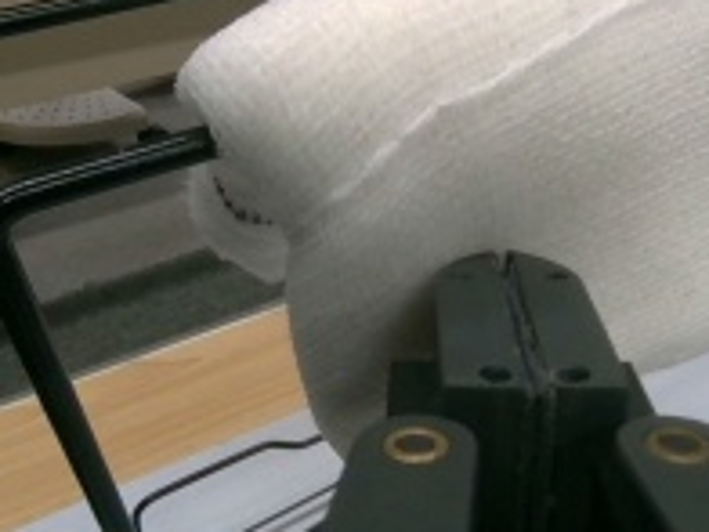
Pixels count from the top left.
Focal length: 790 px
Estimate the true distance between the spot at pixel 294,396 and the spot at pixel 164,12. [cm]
104.1 cm

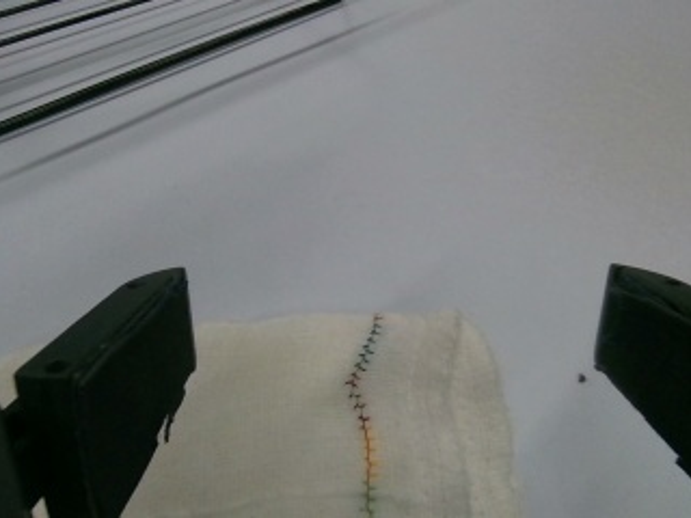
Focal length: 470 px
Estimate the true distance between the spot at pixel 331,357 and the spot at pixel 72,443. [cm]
8.7 cm

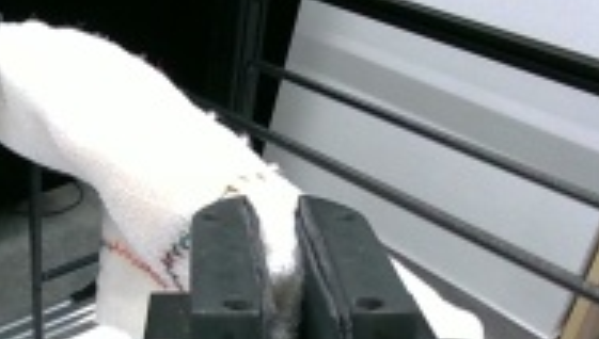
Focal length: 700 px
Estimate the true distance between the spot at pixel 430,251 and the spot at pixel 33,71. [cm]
149.5 cm

